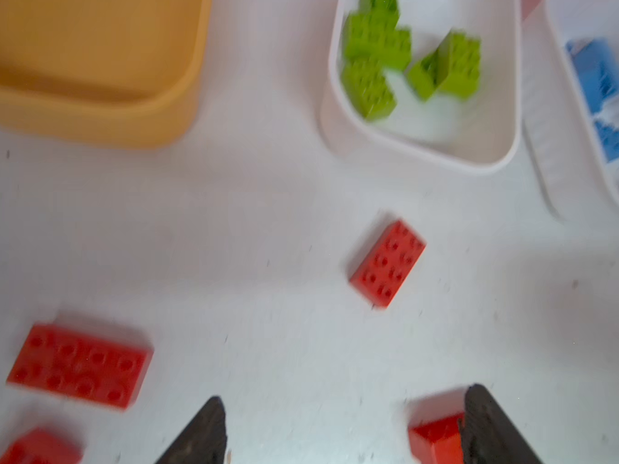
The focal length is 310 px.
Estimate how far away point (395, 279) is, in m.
0.239
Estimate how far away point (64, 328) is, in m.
0.195
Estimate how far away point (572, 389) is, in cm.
29.0
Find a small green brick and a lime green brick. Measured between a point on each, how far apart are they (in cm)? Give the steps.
Small green brick: pixel (378, 2), depth ≈ 28.8 cm
Lime green brick: pixel (372, 38), depth ≈ 27.6 cm
Offset in the image plane ≈ 4.0 cm
Depth offset = 28.8 - 27.6 = 1.2 cm
Total distance = √(offset in the image plane² + depth offset²) = √(4.0² + 1.2²) = 4.2 cm
